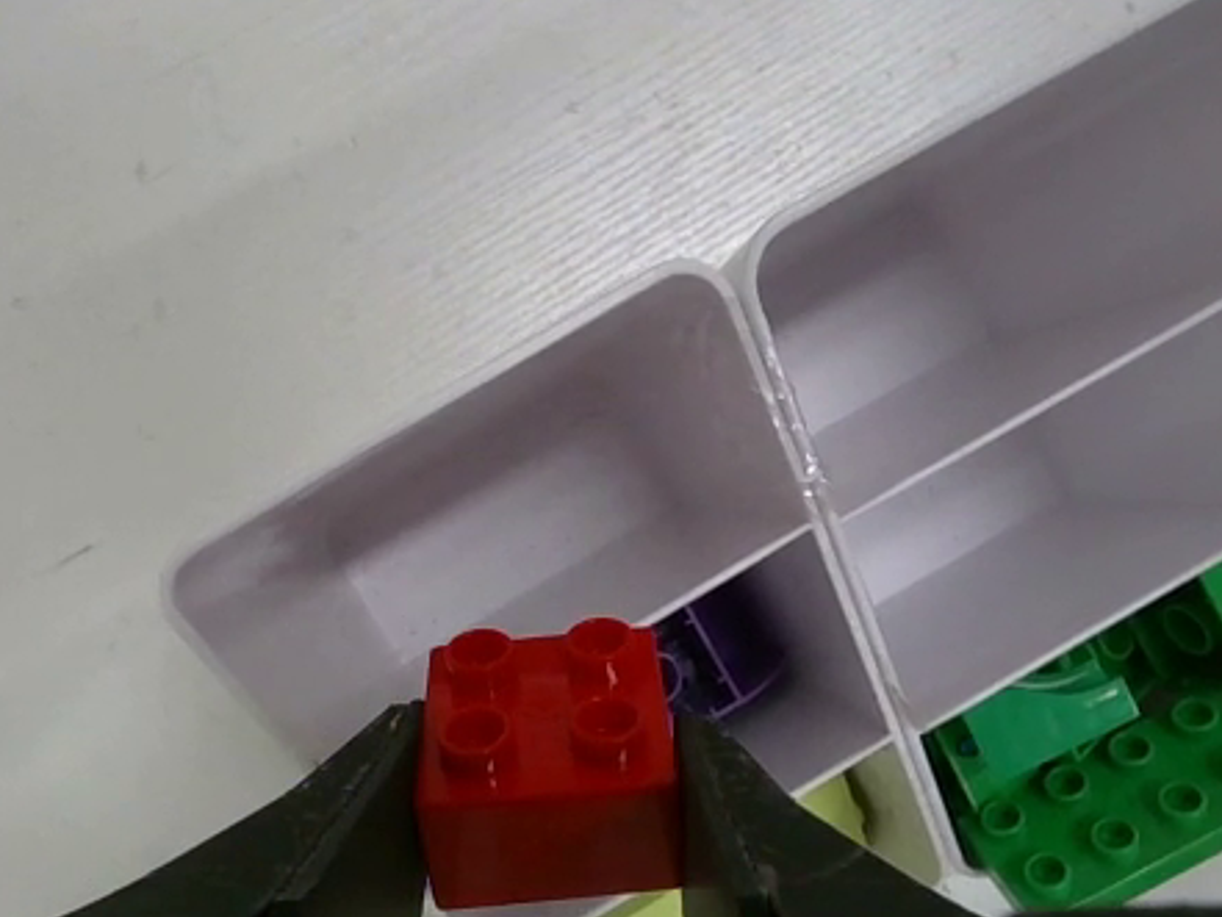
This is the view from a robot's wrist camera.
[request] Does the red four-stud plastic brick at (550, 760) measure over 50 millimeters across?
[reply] No
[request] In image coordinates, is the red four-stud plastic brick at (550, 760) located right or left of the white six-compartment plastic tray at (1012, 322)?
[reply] Left
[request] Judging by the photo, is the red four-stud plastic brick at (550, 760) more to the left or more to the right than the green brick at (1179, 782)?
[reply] Left
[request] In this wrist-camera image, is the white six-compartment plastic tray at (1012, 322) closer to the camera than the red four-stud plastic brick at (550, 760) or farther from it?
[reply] Farther
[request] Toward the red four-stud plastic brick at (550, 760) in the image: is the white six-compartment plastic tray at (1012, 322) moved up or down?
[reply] Down
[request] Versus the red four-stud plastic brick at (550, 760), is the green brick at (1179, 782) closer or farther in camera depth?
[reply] Farther
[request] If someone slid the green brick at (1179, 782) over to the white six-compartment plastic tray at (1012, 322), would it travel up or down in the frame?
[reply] Up
